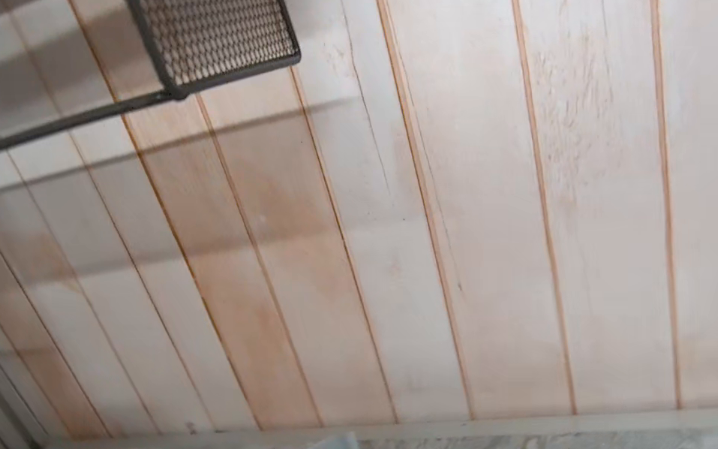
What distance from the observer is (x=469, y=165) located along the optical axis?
31.9 centimetres

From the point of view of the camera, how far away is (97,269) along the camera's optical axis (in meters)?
0.451

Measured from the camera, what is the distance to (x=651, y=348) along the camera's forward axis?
0.313 m

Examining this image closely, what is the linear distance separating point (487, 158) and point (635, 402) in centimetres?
19.1

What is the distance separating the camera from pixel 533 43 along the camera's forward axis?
11.26 inches

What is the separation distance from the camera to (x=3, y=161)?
440 millimetres

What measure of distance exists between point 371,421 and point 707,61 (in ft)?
1.083

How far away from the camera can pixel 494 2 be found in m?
0.286

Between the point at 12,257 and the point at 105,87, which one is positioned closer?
the point at 105,87

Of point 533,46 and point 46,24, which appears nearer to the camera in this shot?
point 533,46

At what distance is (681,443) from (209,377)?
0.372 m

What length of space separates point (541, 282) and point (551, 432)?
3.75 inches

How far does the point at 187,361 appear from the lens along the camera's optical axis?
1.490 ft

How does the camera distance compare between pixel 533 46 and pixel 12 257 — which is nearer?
pixel 533 46

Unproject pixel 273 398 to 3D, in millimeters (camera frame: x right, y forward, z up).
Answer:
(-73, 437, -143)

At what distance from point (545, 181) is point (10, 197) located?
1.411ft

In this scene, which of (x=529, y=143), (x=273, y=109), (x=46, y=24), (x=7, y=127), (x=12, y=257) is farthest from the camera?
(x=12, y=257)

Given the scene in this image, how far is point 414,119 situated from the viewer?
0.322 meters

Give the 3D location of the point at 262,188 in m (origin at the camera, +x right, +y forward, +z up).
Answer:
(-0.067, 0.374, 0.022)

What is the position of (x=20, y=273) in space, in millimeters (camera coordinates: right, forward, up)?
(-301, 483, -45)

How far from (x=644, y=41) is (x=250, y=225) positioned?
0.279 metres

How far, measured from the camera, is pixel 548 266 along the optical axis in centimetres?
32.1

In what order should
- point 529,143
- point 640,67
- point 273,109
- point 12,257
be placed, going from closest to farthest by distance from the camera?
point 640,67
point 529,143
point 273,109
point 12,257
